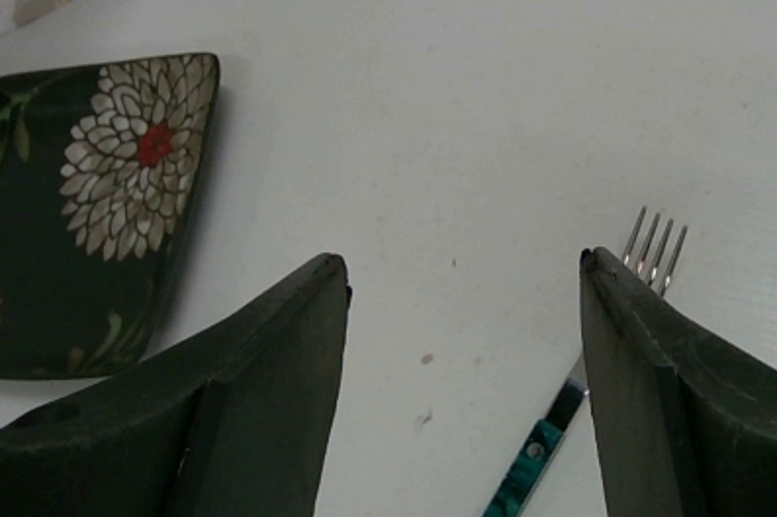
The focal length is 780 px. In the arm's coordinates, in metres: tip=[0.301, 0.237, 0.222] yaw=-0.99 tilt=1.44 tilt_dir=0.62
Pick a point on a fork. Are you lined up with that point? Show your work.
Fork: at (531, 463)
Going straight down, the gripper lands at: (636, 463)
Error right in the image: about -0.042 m
Error up in the image: about 0.002 m
Image right, in the arm's axes = (cos(yaw), sin(yaw)) = (cos(-0.99), sin(-0.99)) = (0.549, -0.836)
Image up, in the arm's axes = (-sin(yaw), cos(yaw)) = (0.836, 0.549)
Move = error right * image right + error up * image up = -0.042 * (0.549, -0.836) + 0.002 * (0.836, 0.549) = (-0.021, 0.036) m
Target = tip + move = (0.301, 0.237) + (-0.021, 0.036) = (0.280, 0.273) m
Distance to move = sqrt((-0.021)^2 + 0.036^2) = 0.042 m
Lined up (within 0.02 m)? 0.042 >= 0.02, so no
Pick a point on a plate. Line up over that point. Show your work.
Plate: at (51, 237)
Going straight down, the gripper lands at: (636, 463)
Error right in the image: about -0.324 m
Error up in the image: about 0.146 m
Image right, in the arm's axes = (cos(yaw), sin(yaw)) = (cos(-0.99), sin(-0.99)) = (0.549, -0.836)
Image up, in the arm's axes = (-sin(yaw), cos(yaw)) = (0.836, 0.549)
Move = error right * image right + error up * image up = -0.324 * (0.549, -0.836) + 0.146 * (0.836, 0.549) = (-0.056, 0.351) m
Target = tip + move = (0.301, 0.237) + (-0.056, 0.351) = (0.245, 0.588) m
Distance to move = sqrt((-0.056)^2 + 0.351^2) = 0.355 m
Lined up already (within 0.02 m)? 0.355 >= 0.02, so no
